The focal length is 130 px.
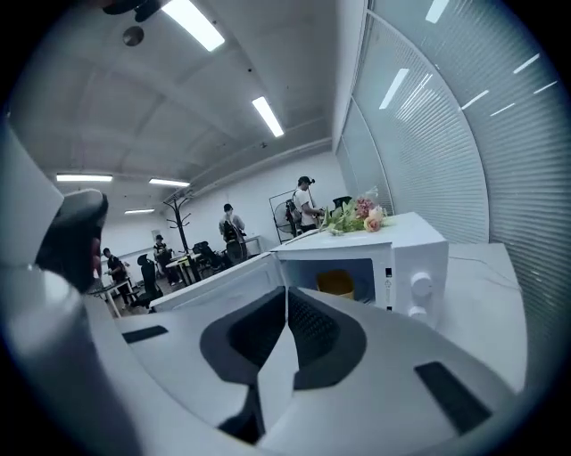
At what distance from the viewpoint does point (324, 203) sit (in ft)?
13.634

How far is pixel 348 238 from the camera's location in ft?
1.222

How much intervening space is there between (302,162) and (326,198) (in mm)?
1408

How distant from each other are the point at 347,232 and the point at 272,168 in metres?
4.433

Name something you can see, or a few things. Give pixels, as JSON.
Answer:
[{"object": "container", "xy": [336, 284]}]

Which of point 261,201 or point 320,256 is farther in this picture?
point 261,201

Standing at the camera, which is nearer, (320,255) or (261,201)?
(320,255)

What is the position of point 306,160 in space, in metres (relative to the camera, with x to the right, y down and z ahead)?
(0.650, -2.075, 4.075)

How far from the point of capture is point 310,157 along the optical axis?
4.023 m

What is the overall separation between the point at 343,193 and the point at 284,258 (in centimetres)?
410.4

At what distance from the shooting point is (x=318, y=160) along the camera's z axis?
399.0cm

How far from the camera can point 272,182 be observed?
14.499 feet

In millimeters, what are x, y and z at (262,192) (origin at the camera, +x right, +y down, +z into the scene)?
(-811, -1116, 4542)

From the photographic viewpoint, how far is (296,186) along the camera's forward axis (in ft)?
14.006

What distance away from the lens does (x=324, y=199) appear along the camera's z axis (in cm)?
413.5

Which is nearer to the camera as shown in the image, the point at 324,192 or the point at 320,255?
the point at 320,255

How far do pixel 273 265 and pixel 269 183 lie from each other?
4314 millimetres

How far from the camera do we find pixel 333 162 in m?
3.886
